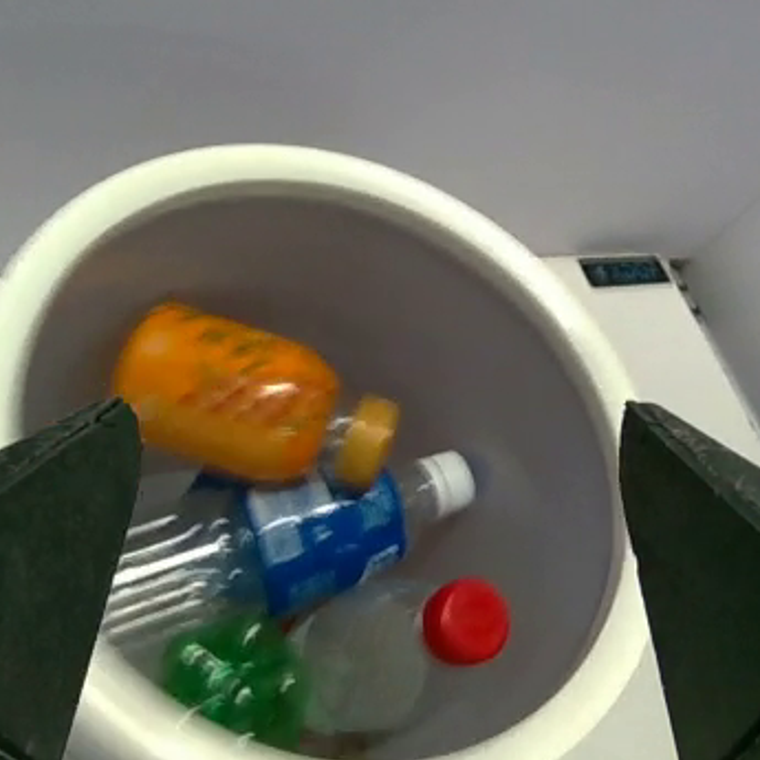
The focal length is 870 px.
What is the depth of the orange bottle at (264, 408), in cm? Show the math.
Real span ≈ 12.5 cm
Edges: (120, 358), (387, 451)
Span in pixels = √((387 - 120)² + (451 - 358)²) = 283 px
Distance = focal length · real span / span in pixels = 870 · 12.5 / 283 = 38.4 cm
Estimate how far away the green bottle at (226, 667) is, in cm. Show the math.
Real span ≈ 6.0 cm
Edges: (168, 646), (306, 696)
Span in pixels = √((306 - 168)² + (696 - 646)²) = 147 px
Distance = focal length · real span / span in pixels = 870 · 6.0 / 147 = 35.5 cm
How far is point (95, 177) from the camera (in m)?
0.529
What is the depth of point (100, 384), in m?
0.357
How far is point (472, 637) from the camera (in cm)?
31.8
